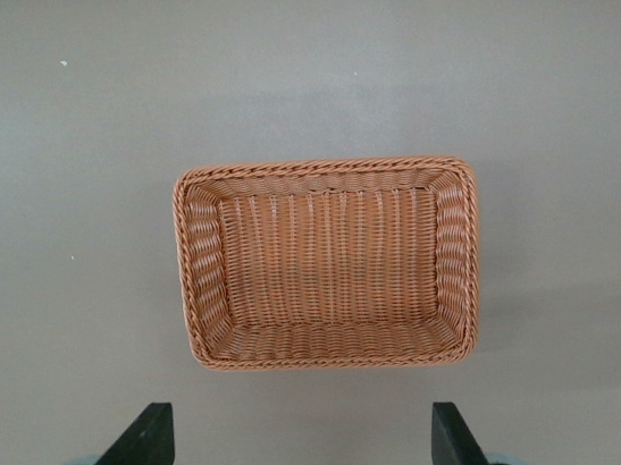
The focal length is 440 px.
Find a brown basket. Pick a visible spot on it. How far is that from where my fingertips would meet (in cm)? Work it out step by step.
Where the fingertips would meet: pixel (304, 412), depth ≈ 16.4 cm
Brown basket: pixel (319, 263), depth ≈ 56.3 cm
Ahead = object depth − fingertip depth = 56.3 − 16.4 = 39.9 cm
Right of the fingertips ≈ -0.5 cm
Down from the fingertips ≈ -4.0 cm
Total distance = √(ahead² + right² + down²) = √(39.9² + (-0.5)² + (-4.0)²) = 40.1 cm
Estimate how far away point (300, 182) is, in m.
0.52
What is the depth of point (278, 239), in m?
0.56
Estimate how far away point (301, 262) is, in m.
0.56
